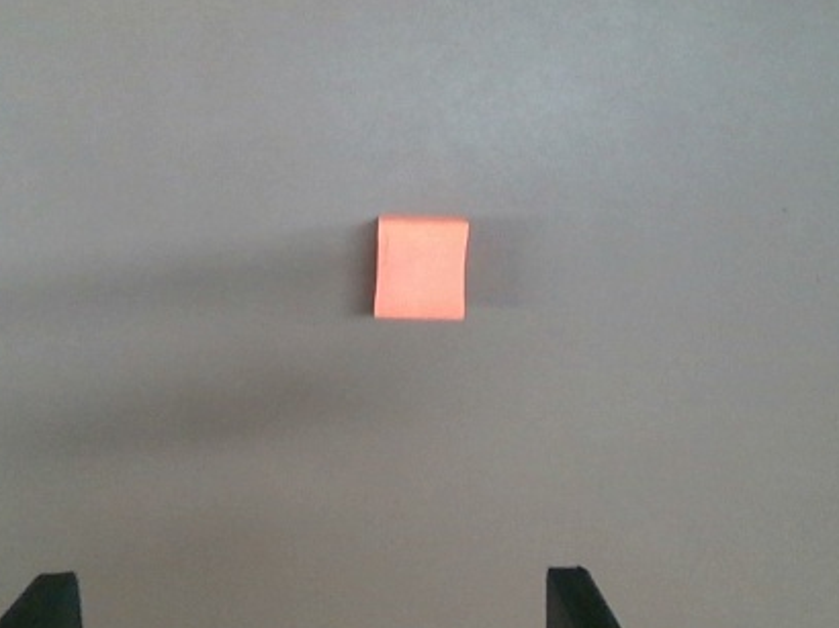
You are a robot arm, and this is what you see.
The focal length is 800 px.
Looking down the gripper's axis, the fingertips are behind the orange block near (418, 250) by 36.2 centimetres.
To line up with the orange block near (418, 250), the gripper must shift right.
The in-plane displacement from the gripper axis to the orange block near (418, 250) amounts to 4.8 centimetres to the right and 4.6 centimetres up.
